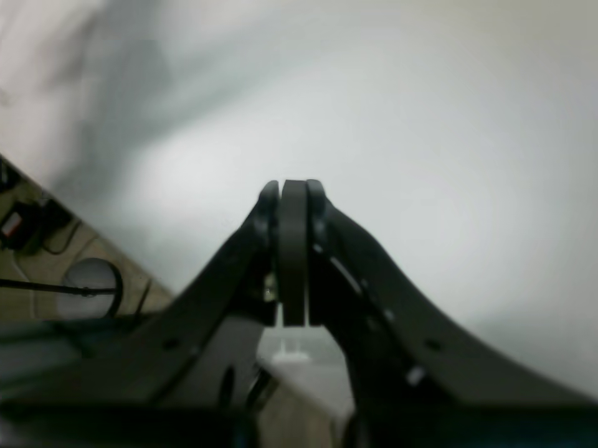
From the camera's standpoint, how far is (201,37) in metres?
0.239

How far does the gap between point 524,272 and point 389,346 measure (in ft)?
0.492

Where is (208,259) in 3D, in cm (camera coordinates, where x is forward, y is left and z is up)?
(20.6, 5.3, -2.1)

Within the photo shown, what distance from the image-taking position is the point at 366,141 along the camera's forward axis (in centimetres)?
20.2

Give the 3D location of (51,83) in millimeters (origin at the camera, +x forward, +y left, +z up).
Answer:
(256, 177, 102)

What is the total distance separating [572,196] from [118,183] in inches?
10.59

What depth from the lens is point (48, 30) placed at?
0.266 m

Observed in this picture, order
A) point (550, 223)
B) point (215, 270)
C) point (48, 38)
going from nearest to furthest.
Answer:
1. point (215, 270)
2. point (550, 223)
3. point (48, 38)

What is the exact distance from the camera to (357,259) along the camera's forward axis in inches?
3.09

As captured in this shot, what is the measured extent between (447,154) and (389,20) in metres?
0.098

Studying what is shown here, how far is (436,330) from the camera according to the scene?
0.059m

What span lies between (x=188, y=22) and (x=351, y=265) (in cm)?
24.2

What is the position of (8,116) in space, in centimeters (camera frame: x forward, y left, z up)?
(25.8, 20.8, 7.8)

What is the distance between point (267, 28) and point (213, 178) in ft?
0.356

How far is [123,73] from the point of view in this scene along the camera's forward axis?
246 millimetres

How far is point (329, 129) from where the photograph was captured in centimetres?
20.8

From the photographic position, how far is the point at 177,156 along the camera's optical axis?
22.4 centimetres

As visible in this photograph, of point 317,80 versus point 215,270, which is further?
point 317,80

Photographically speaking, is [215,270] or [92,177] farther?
[92,177]

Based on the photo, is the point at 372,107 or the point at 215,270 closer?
the point at 215,270

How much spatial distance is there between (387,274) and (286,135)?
15.5 centimetres

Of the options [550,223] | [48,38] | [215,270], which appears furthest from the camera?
[48,38]

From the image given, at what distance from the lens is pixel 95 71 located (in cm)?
25.0
